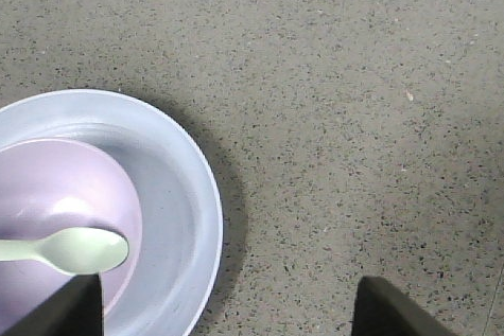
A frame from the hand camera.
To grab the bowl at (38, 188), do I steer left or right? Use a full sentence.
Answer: In this image, the bowl at (38, 188) sits on the gripper's left.
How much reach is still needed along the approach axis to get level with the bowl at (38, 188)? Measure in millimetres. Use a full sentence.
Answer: Along where the gripper points, the separation between its tips and the bowl at (38, 188) is 233 mm.
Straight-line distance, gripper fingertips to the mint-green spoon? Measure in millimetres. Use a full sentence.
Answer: Measured from the fingertips, the mint-green spoon is 240 mm away.
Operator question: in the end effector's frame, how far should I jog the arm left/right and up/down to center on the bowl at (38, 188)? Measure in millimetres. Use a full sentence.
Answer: It's 128 mm left and 60 mm down in the gripper's frame.
